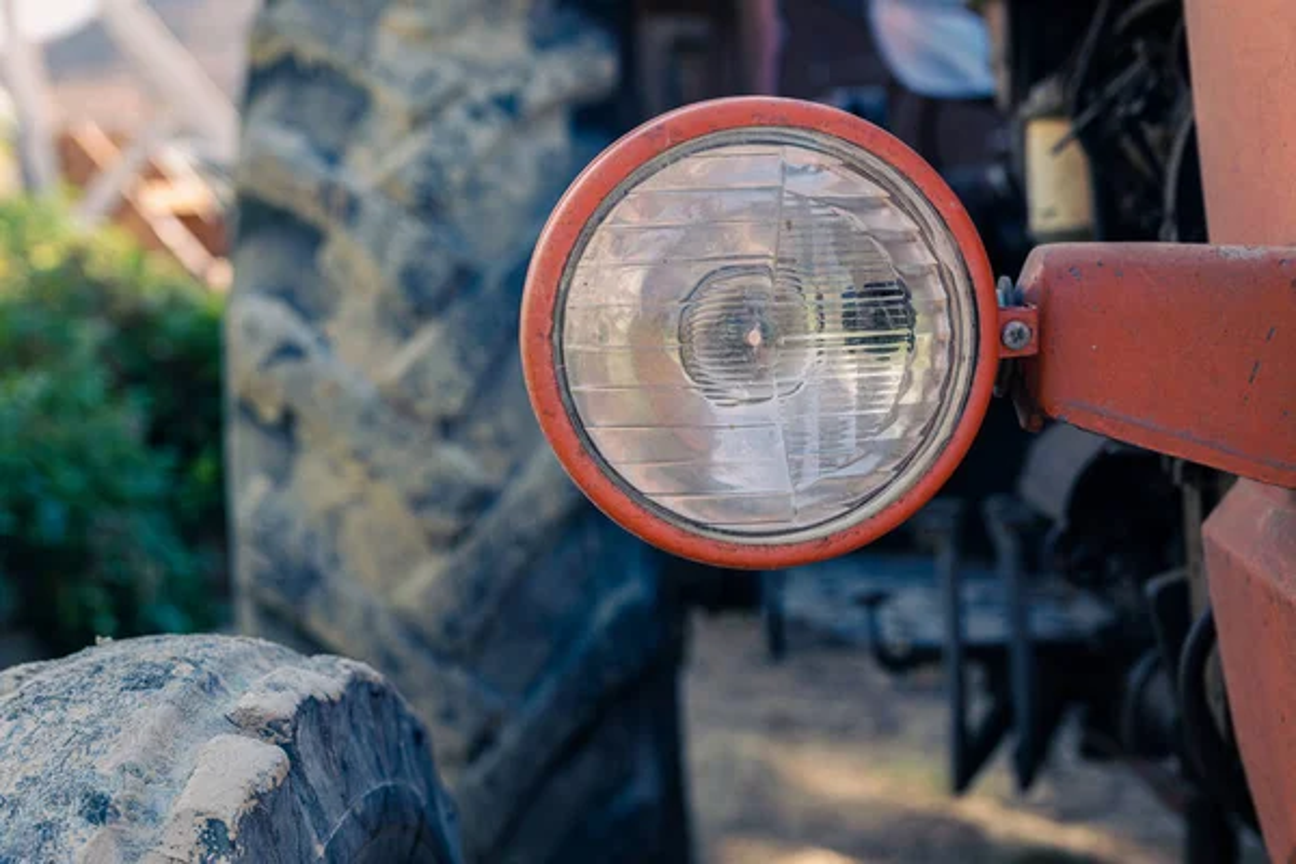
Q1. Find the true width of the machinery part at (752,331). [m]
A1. 0.179 meters

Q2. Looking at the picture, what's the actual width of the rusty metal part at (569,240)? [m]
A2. 0.178 meters

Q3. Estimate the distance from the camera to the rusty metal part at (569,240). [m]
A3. 0.817 meters

